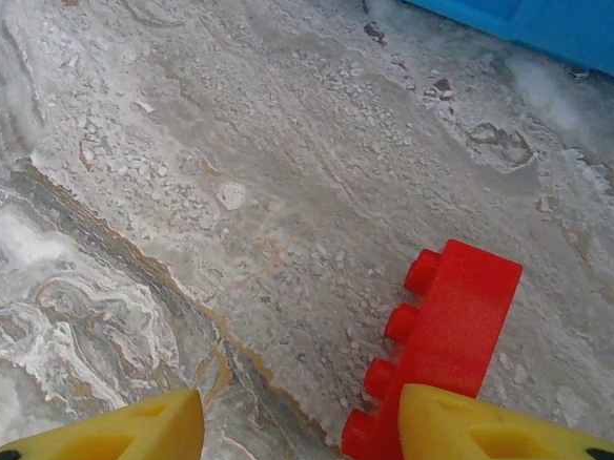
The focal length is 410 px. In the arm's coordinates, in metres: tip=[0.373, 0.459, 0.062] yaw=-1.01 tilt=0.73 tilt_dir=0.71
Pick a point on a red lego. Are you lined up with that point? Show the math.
Red lego: at (449, 336)
Where the gripper would land, going straight down: (318, 397)
Gap right in the image ≈ 0.036 m
Gap up in the image ≈ 0.015 m
Image right, in the arm's axes = (cos(yaw), sin(yaw)) = (cos(-1.01), sin(-1.01)) = (0.532, -0.847)
Image up, in the arm's axes = (-sin(yaw), cos(yaw)) = (0.847, 0.532)
Move = gap right × image right + gap up × image up = 0.036 × (0.532, -0.847) + 0.015 × (0.847, 0.532) = (0.032, -0.023) m
Target = tip + move = (0.373, 0.459) + (0.032, -0.023) = (0.405, 0.436) m
Length of the move = √(0.032² + (-0.023)²) = 0.039 m
Lined up (within 0.02 m)? 0.039 ≥ 0.02, so no
